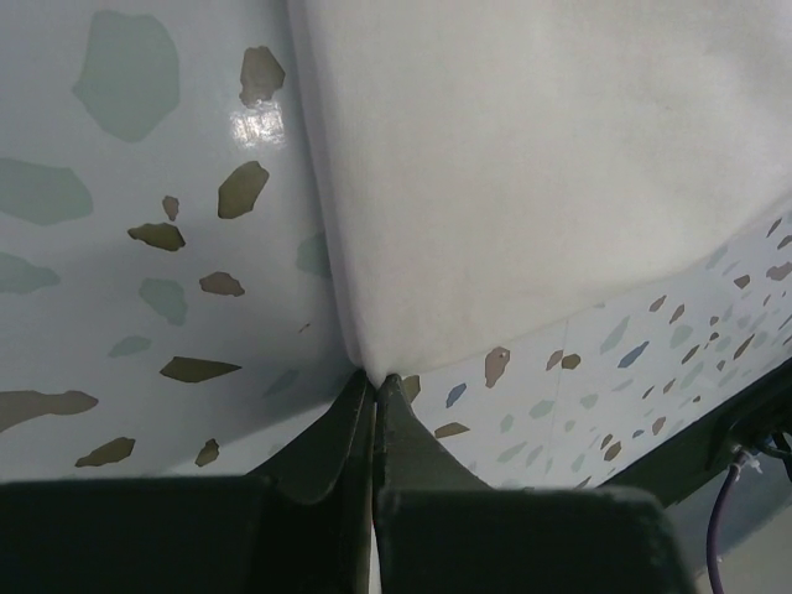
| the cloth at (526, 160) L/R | Right |
